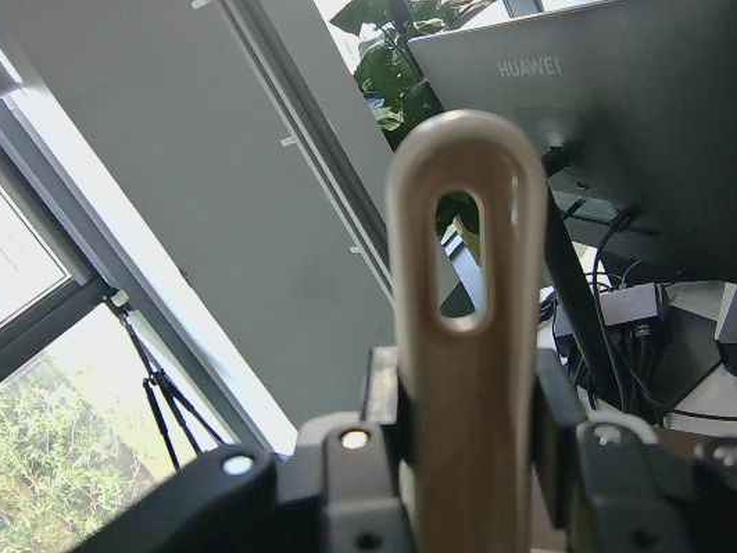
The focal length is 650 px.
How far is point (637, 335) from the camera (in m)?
0.812
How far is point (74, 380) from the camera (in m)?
1.826
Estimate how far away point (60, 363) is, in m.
1.800
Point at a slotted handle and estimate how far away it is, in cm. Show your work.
Location: (465, 367)
Edges: (396, 332), (535, 332)
Span in pixels = 535 - 396 = 139 px
Physical span ≈ 2.8 cm
Depth = focal length × physical span / span in pixels = 650 × 2.8 / 139 = 13.1 cm
